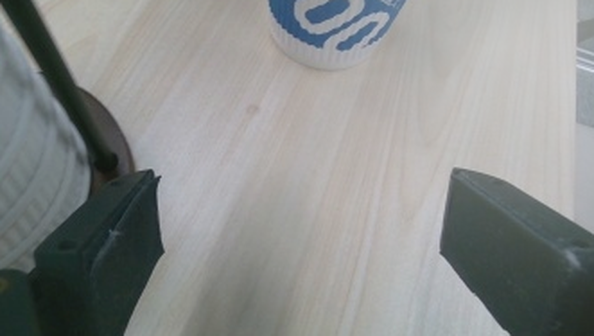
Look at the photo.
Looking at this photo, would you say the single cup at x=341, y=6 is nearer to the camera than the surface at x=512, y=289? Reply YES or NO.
NO
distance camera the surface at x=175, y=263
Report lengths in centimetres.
14.3
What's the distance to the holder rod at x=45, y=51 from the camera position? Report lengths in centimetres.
8.9
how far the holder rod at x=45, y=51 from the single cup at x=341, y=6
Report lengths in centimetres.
11.3
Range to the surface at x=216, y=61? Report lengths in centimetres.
18.8
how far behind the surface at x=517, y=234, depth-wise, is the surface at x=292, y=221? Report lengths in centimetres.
8.3
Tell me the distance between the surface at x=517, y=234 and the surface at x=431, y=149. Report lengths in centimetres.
11.4
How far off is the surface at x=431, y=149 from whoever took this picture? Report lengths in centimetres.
18.5
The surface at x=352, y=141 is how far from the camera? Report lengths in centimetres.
18.1
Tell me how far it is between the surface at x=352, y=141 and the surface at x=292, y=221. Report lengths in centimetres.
4.9
